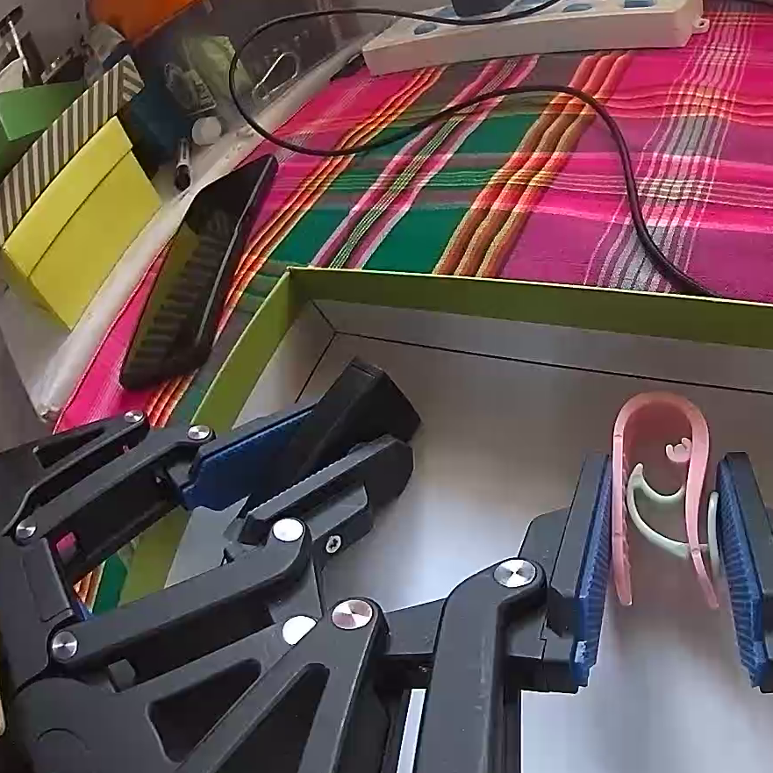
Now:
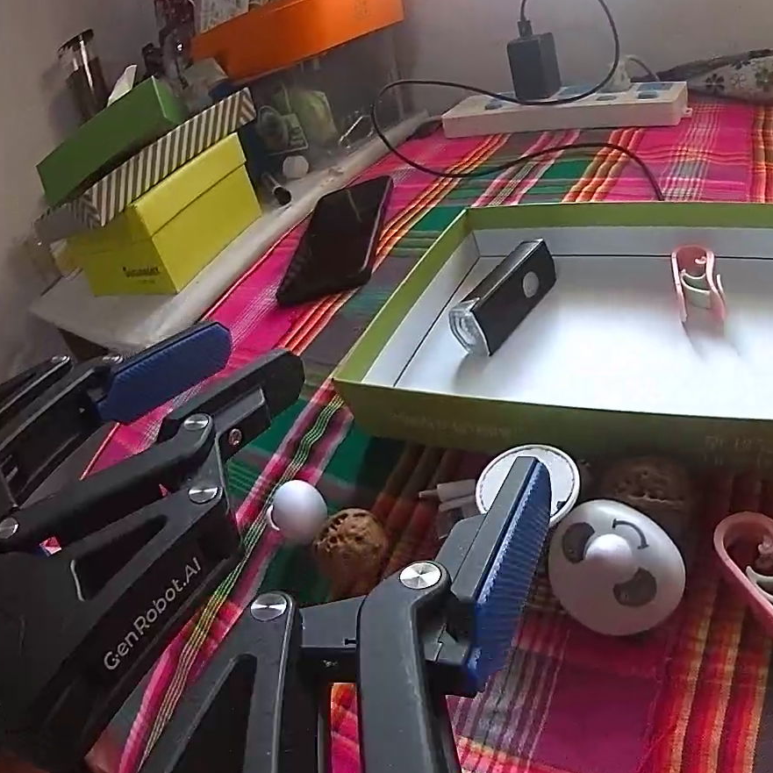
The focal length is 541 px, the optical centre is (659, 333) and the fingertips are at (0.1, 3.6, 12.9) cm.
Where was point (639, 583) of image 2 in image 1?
out of view
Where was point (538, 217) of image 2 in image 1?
[401, 291]
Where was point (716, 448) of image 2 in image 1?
out of view
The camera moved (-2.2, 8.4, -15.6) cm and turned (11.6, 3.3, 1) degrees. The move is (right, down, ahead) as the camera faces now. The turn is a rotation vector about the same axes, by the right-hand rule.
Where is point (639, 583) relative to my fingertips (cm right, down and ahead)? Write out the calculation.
In image 1: out of view, so can't triangulate
Estimated depth ≈ 14.6 cm
Right of the camera ≈ -0.6 cm
Down from the camera ≈ 7.3 cm
From the fingertips = (right, down, depth) − fingertips = (-0.6, 7.3, 14.6) − (0.1, 3.6, 12.9) = (-0.7, 3.7, 1.7) cm
Is that point where the fingertips would close? no
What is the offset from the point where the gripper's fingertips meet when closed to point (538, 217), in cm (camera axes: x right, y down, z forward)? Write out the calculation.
In image 1: (401, 291)
Lens distortion: significant, but it mostly cancels in the depth
Corrected for the turn = (401, 291) rotated by (-11.6, -3.3, -1) degrees = (360, 406)
Disparity in y = 406 − 217 = 189 px
Pixels from centre = 406 − 333 = 73 px
Depth = (focal length × move down − pixels from centre × move ahead) ÷ disparity = (541 × 8.4 − 73 × (-15.6)) ÷ 189 = (4544.4 − (-1138.8)) ÷ 189 = 5683.2 ÷ 189 = 30.1 cm
Right of the camera ≈ -7.0 cm
Down from the camera ≈ -6.7 cm
From the fingertips = (right, down, depth) − fingertips = (-7.0, -6.7, 30.1) − (0.1, 3.6, 12.9) = (-7.1, -10.3, 17.2) cm
Is that point where the fingertips would close? no
